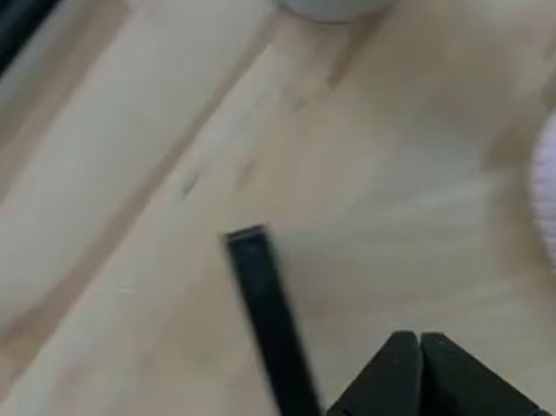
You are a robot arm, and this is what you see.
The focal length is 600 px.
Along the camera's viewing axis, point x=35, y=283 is 316 mm out.
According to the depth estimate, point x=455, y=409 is 71 mm from the camera.
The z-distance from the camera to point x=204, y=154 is 323 mm.
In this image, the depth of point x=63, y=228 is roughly 319 mm.
